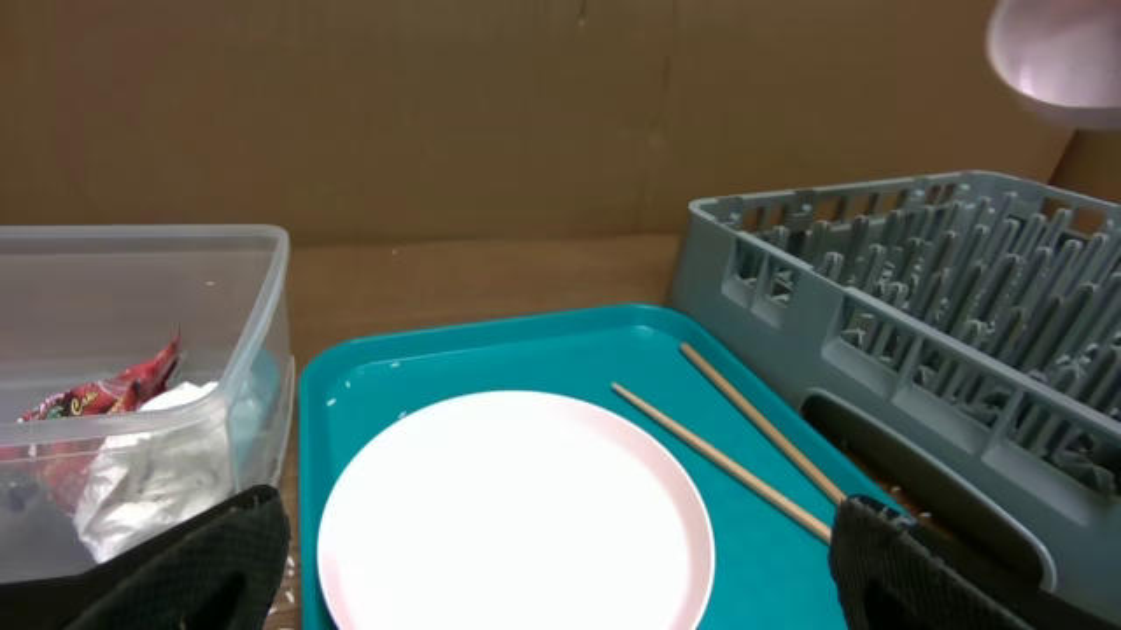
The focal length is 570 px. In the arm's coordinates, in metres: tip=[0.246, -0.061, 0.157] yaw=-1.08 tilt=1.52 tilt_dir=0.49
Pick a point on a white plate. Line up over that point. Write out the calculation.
White plate: pixel (515, 515)
Going straight down, the gripper lands: below the image
Gap right in the image ≈ -0.008 m
Gap up in the image ≈ 0.142 m
Image right, in the arm's axes = (cos(yaw), sin(yaw)) = (cos(-1.08), sin(-1.08)) = (0.471, -0.882)
Image up, in the arm's axes = (-sin(yaw), cos(yaw)) = (0.882, 0.471)
Move = gap right · image right + gap up · image up = -0.008 · (0.471, -0.882) + 0.142 · (0.882, 0.471) = (0.121, 0.074) m
Goal = tip + move = (0.246, -0.061) + (0.121, 0.074) = (0.367, 0.013) m
Length of the move = √(0.121² + 0.074²) = 0.142 m
Already lined up (within 0.02 m)? 0.142 ≥ 0.02, so no
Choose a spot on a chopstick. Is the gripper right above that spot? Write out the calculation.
Chopstick: pixel (687, 436)
Going straight down, the gripper lands: below the image
Gap right in the image ≈ 0.096 m
Gap up in the image ≈ 0.211 m
Image right, in the arm's axes = (cos(yaw), sin(yaw)) = (cos(-1.08), sin(-1.08)) = (0.471, -0.882)
Image up, in the arm's axes = (-sin(yaw), cos(yaw)) = (0.882, 0.471)
Move = gap right · image right + gap up · image up = 0.096 · (0.471, -0.882) + 0.211 · (0.882, 0.471) = (0.231, 0.015) m
Goal = tip + move = (0.246, -0.061) + (0.231, 0.015) = (0.477, -0.046) m
Length of the move = √(0.231² + 0.015²) = 0.231 m
Lined up (within 0.02 m)? 0.231 ≥ 0.02, so no
